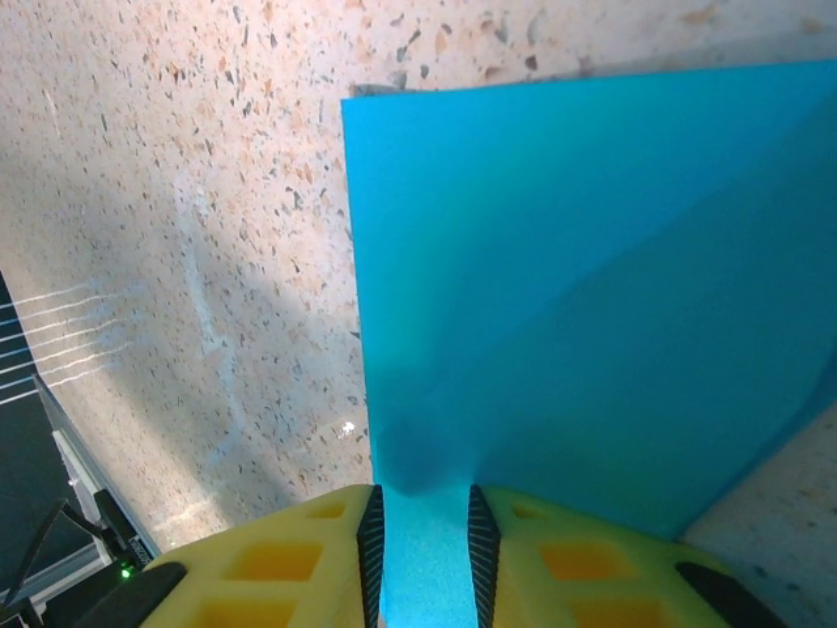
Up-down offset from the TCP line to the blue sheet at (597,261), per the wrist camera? Up: 5.2 cm.
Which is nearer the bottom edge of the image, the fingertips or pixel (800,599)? Pixel (800,599).
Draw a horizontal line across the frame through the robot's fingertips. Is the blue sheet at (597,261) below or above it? Above.
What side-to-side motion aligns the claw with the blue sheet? Right: 2.0 cm.
